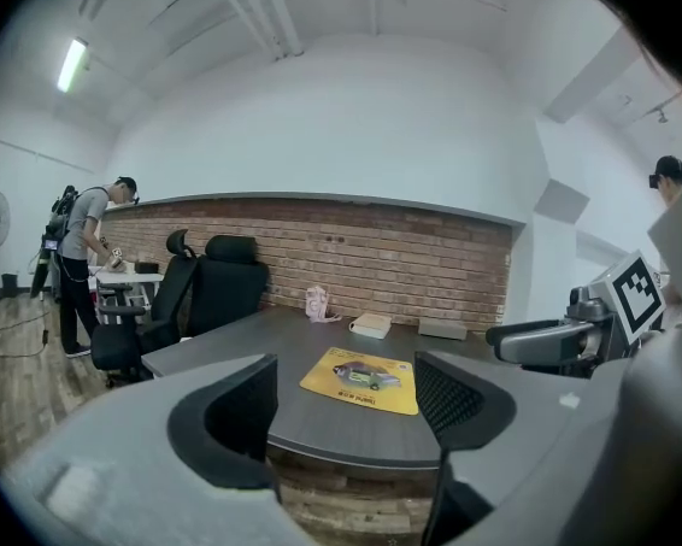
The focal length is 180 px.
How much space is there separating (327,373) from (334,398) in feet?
0.34

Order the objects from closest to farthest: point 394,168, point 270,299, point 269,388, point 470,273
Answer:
point 269,388
point 394,168
point 470,273
point 270,299

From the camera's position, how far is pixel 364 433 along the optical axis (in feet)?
0.91

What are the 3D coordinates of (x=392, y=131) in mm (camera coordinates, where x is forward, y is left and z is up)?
(835, -282, 788)

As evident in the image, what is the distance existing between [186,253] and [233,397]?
55.80 inches

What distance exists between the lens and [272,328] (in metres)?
0.74

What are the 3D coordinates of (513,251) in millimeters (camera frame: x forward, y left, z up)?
(849, -1056, 126)

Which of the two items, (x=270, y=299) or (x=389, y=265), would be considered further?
(x=270, y=299)

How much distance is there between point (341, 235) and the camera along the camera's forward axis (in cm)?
104.2

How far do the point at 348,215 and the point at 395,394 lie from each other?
2.987 feet

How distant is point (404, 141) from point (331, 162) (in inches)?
16.40

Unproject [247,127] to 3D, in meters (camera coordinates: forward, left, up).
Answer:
(0.995, 0.670, 1.026)

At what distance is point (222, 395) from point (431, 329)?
3.111ft

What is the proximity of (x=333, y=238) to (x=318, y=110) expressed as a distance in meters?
0.83

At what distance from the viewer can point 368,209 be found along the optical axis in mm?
1013

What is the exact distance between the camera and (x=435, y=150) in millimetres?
800

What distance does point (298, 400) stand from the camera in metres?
0.35

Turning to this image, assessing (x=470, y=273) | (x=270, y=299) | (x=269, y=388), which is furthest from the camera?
(x=270, y=299)

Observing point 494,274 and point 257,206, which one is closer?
point 494,274

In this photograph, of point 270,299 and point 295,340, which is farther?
point 270,299

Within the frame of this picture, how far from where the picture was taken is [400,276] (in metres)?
0.99

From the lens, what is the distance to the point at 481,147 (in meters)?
0.75

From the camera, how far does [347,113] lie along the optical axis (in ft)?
2.87
